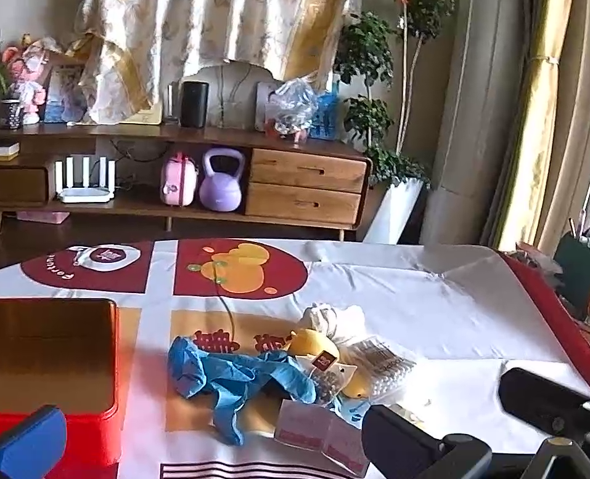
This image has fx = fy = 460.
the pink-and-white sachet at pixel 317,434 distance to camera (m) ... 0.39
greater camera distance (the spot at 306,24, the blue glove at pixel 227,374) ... spot at 306,24
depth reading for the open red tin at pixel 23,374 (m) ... 0.41
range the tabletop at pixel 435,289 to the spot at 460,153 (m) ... 1.44
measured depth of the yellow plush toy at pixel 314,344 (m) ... 0.49
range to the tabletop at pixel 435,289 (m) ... 0.80
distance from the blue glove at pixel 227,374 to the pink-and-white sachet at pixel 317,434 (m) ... 0.11
